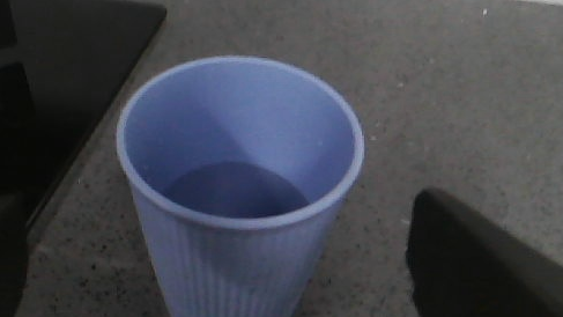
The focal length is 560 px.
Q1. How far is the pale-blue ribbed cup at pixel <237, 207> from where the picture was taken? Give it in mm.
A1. 248 mm.

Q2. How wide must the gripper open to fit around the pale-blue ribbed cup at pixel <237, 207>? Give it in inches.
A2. Around 3.0 in, I'd say.

